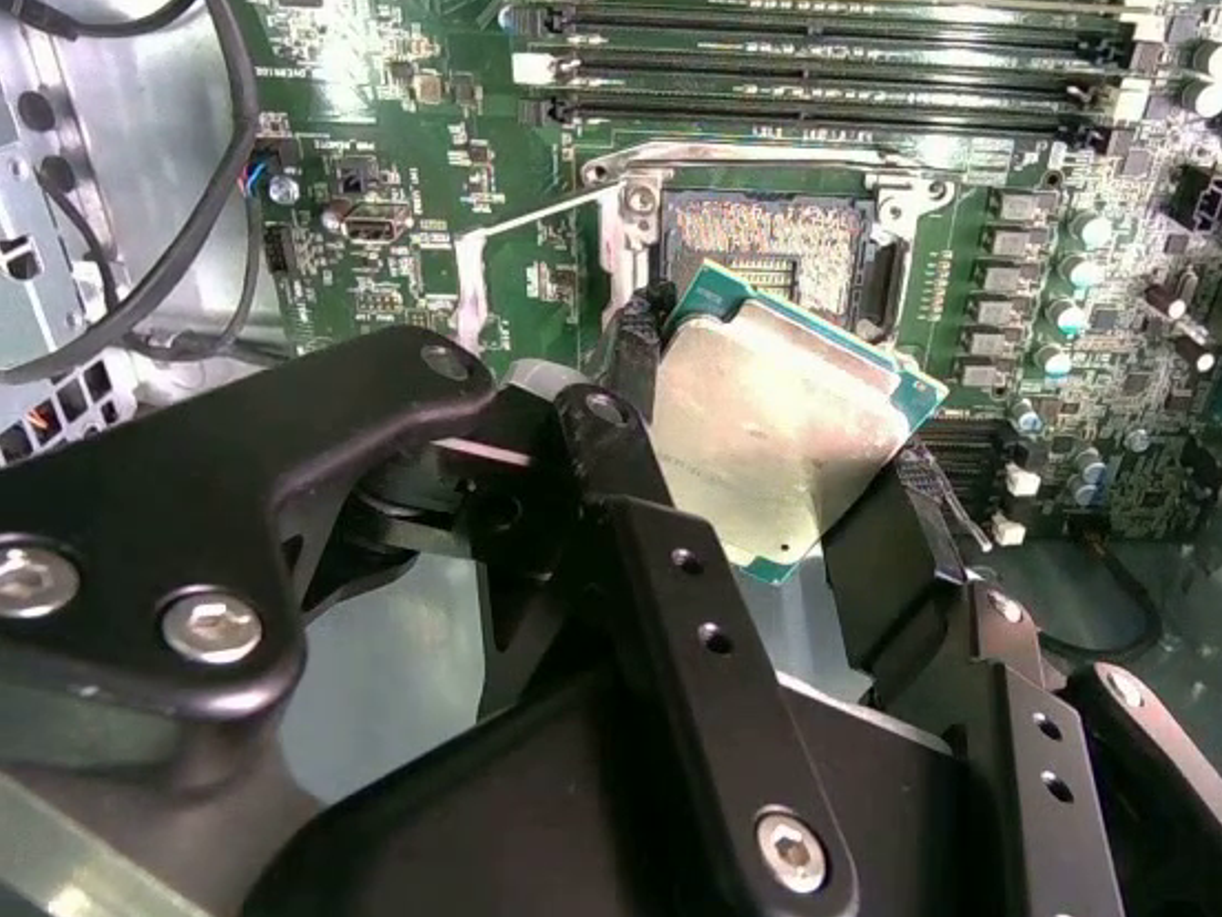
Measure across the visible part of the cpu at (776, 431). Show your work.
Physical size: about 4.0 cm
Opposite edges: (660, 354), (865, 491)
Apparent size = sqrt((865 - 660)^2 + (491 - 354)^2) = 247 px
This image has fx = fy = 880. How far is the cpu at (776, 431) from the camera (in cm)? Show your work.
Depth = focal length * physical size / apparent size = 880 * 4.0 / 247 = 14.3 cm
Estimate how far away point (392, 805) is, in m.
0.06
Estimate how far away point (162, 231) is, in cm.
26.1
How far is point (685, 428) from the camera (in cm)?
14.3
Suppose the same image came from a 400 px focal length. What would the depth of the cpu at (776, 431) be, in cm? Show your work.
Depth = focal length * physical size / apparent size = 400 * 4.0 / 247 = 6.5 cm
